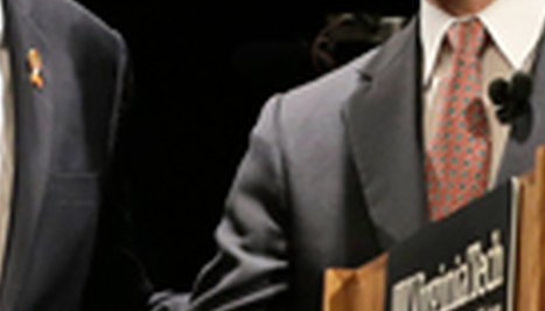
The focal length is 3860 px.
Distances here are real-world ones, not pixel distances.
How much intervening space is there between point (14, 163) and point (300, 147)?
0.46 metres

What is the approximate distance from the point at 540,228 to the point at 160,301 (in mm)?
2760

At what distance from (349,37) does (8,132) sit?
50.5 inches

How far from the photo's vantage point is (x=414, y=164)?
17.1 feet

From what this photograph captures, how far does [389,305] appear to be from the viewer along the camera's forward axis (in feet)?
13.9

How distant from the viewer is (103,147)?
614 centimetres

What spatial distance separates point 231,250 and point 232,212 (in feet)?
0.38

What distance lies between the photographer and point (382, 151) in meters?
5.32

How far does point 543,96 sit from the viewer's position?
16.5 ft

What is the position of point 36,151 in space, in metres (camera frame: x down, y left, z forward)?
(-0.01, 0.35, 5.79)

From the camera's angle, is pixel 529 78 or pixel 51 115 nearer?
pixel 529 78

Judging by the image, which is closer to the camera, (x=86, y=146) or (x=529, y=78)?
(x=529, y=78)

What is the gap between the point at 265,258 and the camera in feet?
18.2

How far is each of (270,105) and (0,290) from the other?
523 mm

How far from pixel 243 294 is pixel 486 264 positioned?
1831 millimetres

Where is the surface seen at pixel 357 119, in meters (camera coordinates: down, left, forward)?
(-0.05, -0.12, 5.43)

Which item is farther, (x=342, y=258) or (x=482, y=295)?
(x=342, y=258)

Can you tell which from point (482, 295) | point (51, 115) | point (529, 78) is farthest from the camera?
point (51, 115)

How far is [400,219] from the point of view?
5.19m

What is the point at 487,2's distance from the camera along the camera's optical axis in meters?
5.42

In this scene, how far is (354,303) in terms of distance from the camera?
453cm

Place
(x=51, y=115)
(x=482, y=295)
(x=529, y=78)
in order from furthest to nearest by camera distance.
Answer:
(x=51, y=115), (x=529, y=78), (x=482, y=295)

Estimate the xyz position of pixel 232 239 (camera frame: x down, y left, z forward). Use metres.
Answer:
(0.12, 0.06, 5.69)
